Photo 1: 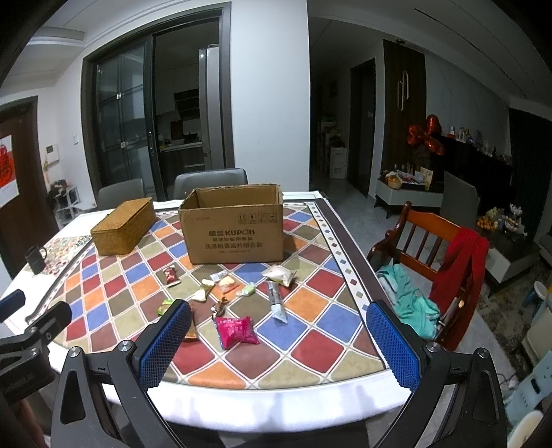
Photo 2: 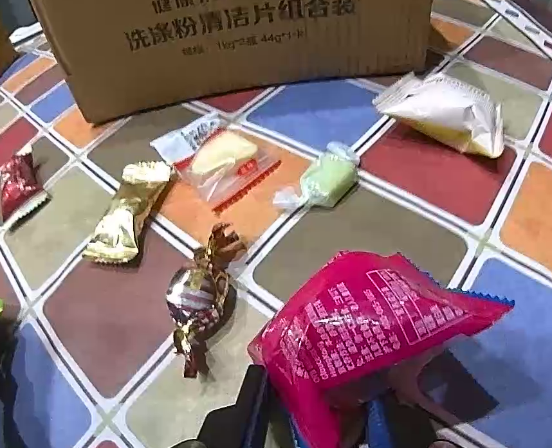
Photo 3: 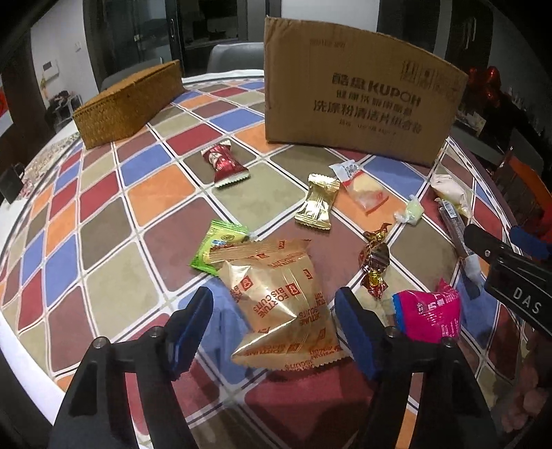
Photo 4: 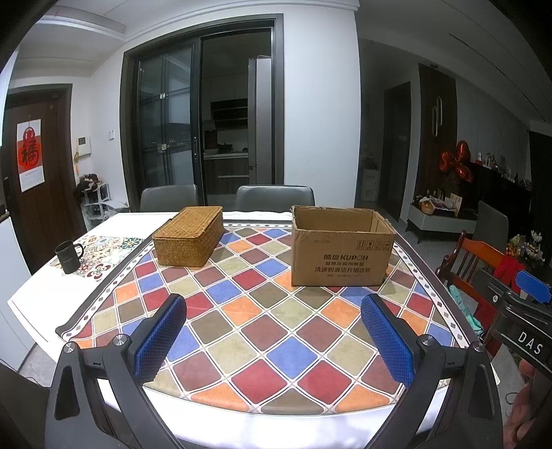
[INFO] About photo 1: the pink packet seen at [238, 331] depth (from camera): 31.0cm
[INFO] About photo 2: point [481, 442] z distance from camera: 10.1cm
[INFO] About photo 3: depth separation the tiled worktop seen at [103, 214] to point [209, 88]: 23.4cm
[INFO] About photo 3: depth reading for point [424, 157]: 21.3cm
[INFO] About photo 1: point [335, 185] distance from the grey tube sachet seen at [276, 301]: 326.6cm
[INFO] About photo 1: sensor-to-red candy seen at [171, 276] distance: 43.7cm
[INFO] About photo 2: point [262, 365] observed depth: 11.2cm
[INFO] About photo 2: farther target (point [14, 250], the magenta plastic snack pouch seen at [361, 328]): Point [14, 250]
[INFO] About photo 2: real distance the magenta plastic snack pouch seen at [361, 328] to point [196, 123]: 15.7cm
